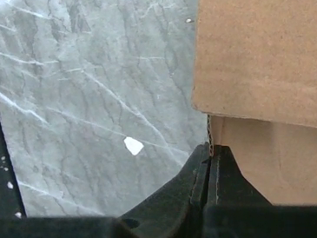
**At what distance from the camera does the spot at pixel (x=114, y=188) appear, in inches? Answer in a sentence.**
The estimated depth of the spot at pixel (x=114, y=188) from the camera is 8.2 inches.

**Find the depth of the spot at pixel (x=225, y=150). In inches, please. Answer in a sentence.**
The estimated depth of the spot at pixel (x=225, y=150) from the camera is 5.3 inches.

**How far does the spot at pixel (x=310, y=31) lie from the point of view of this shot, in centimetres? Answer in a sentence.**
The spot at pixel (x=310, y=31) has a depth from the camera of 9.1 centimetres.

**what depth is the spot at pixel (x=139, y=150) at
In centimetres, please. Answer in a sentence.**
The spot at pixel (x=139, y=150) has a depth from the camera of 19.5 centimetres.

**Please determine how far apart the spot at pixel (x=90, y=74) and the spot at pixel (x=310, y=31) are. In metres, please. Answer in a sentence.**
The spot at pixel (x=90, y=74) and the spot at pixel (x=310, y=31) sit about 0.121 metres from each other.

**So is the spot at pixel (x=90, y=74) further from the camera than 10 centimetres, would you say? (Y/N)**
Y.

